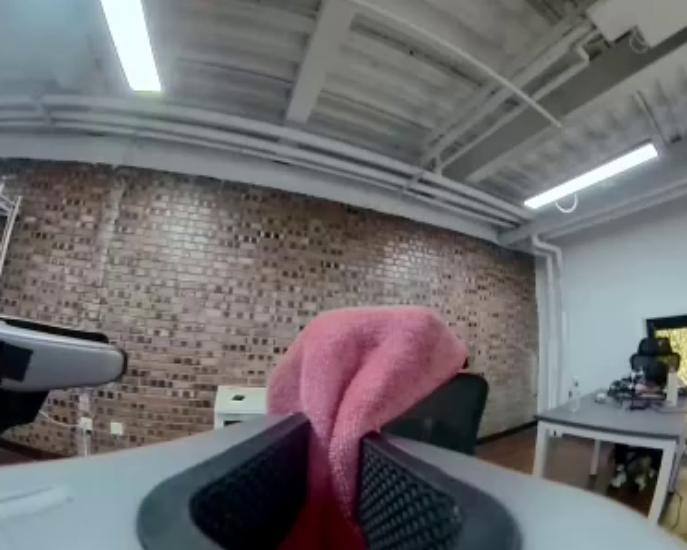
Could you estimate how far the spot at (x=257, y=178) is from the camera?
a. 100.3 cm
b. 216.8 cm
b
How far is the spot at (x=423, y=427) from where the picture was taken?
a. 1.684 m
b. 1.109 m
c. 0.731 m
b
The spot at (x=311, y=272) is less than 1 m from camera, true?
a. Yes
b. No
b
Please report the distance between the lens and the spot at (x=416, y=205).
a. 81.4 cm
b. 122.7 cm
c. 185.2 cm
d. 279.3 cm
d
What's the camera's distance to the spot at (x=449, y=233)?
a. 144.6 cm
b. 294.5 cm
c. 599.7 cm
b
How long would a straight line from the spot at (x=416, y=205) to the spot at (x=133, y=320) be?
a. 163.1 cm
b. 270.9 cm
b
